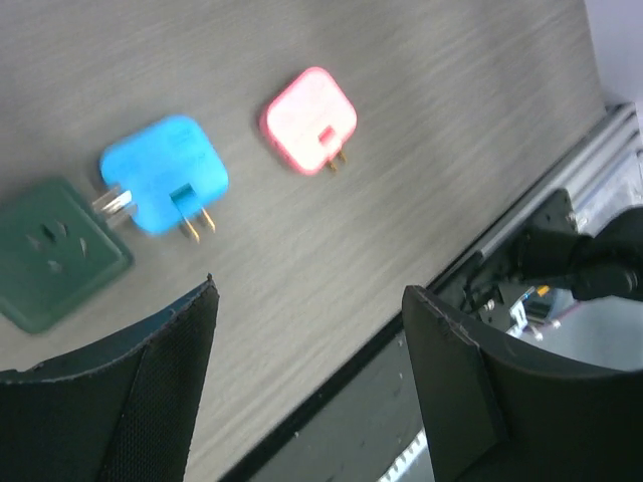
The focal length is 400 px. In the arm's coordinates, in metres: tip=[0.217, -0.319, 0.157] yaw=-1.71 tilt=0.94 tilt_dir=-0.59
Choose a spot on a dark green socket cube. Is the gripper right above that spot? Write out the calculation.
Dark green socket cube: pixel (50, 256)
Where the gripper would land: (210, 259)
Gap right in the picture ≈ -0.087 m
Gap up in the picture ≈ 0.011 m
Picture right, in the arm's axes = (cos(yaw), sin(yaw)) = (cos(-1.71), sin(-1.71)) = (-0.139, -0.990)
Picture up, in the arm's axes = (-sin(yaw), cos(yaw)) = (0.990, -0.139)
Move = gap right · picture right + gap up · picture up = -0.087 · (-0.139, -0.990) + 0.011 · (0.990, -0.139) = (0.023, 0.085) m
New position = tip + move = (0.217, -0.319) + (0.023, 0.085) = (0.240, -0.234) m
Length of the move = √(0.023² + 0.085²) = 0.088 m
Lined up (within 0.02 m)? 0.088 ≥ 0.02, so no
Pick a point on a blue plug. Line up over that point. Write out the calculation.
Blue plug: pixel (166, 173)
Where the gripper would land: (210, 259)
Gap right in the picture ≈ -0.030 m
Gap up in the picture ≈ 0.055 m
Picture right, in the arm's axes = (cos(yaw), sin(yaw)) = (cos(-1.71), sin(-1.71)) = (-0.139, -0.990)
Picture up, in the arm's axes = (-sin(yaw), cos(yaw)) = (0.990, -0.139)
Move = gap right · picture right + gap up · picture up = -0.030 · (-0.139, -0.990) + 0.055 · (0.990, -0.139) = (0.059, 0.022) m
New position = tip + move = (0.217, -0.319) + (0.059, 0.022) = (0.276, -0.297) m
Length of the move = √(0.059² + 0.022²) = 0.063 m
Lined up already (within 0.02 m)? 0.063 ≥ 0.02, so no
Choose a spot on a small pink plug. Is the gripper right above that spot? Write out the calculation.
Small pink plug: pixel (308, 118)
Where the gripper would land: (210, 259)
Gap right in the picture ≈ 0.067 m
Gap up in the picture ≈ 0.099 m
Picture right, in the arm's axes = (cos(yaw), sin(yaw)) = (cos(-1.71), sin(-1.71)) = (-0.139, -0.990)
Picture up, in the arm's axes = (-sin(yaw), cos(yaw)) = (0.990, -0.139)
Move = gap right · picture right + gap up · picture up = 0.067 · (-0.139, -0.990) + 0.099 · (0.990, -0.139) = (0.089, -0.080) m
New position = tip + move = (0.217, -0.319) + (0.089, -0.080) = (0.306, -0.399) m
Length of the move = √(0.089² + (-0.080)²) = 0.120 m
Lined up (within 0.02 m)? 0.120 ≥ 0.02, so no
